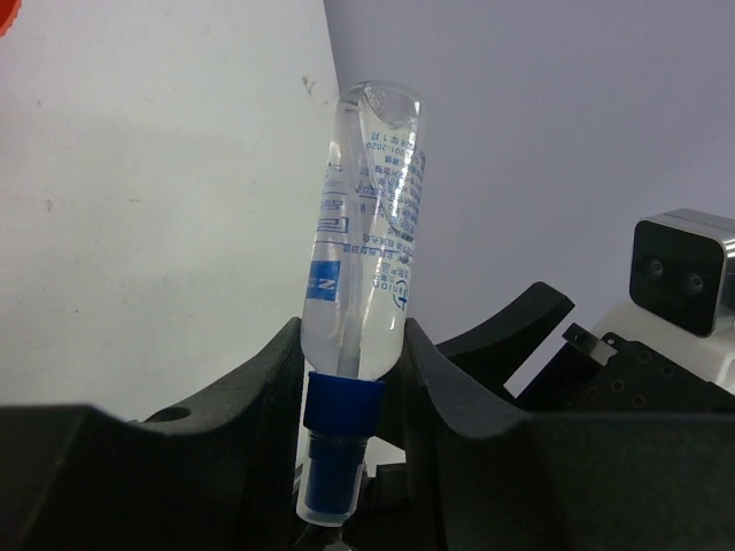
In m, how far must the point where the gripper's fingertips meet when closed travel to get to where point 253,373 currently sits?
0.052

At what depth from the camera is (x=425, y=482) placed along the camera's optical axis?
88 millimetres

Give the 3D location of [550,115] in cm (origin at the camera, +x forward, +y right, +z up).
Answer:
(61.9, 24.5, 22.8)

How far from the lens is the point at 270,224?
47.7cm

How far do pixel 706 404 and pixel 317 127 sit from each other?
552mm

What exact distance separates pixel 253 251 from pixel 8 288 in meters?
0.217

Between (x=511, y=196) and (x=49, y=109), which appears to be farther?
(x=511, y=196)

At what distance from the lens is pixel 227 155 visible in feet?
1.417

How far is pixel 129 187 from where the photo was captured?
32.7 centimetres

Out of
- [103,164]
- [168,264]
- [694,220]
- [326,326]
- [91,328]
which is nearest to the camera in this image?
[326,326]

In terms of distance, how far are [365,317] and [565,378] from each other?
0.125 m

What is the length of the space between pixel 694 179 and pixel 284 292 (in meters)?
0.529

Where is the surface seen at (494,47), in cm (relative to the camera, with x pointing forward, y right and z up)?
(63.7, 17.1, 33.2)

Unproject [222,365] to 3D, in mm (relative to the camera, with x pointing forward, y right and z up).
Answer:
(384, -131, -75)

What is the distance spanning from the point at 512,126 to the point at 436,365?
0.612m

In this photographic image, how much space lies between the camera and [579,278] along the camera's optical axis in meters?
0.624

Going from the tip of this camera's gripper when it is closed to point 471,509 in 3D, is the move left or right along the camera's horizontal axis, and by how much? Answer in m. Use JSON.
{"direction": "right", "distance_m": 0.021}

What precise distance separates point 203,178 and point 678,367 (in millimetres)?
374

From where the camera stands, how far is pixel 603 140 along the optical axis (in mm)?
597

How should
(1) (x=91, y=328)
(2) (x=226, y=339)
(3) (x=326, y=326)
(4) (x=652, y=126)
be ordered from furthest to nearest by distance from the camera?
(4) (x=652, y=126) → (2) (x=226, y=339) → (1) (x=91, y=328) → (3) (x=326, y=326)

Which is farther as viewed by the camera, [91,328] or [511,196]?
[511,196]

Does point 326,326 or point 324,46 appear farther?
point 324,46

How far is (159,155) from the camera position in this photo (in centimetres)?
35.6

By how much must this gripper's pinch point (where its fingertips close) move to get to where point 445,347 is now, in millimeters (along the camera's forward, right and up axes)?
(52, 40, -6)

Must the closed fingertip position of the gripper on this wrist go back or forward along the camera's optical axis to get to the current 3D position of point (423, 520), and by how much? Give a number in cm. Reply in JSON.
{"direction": "back", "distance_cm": 5.6}

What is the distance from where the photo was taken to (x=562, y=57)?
606mm

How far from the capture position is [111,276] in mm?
305
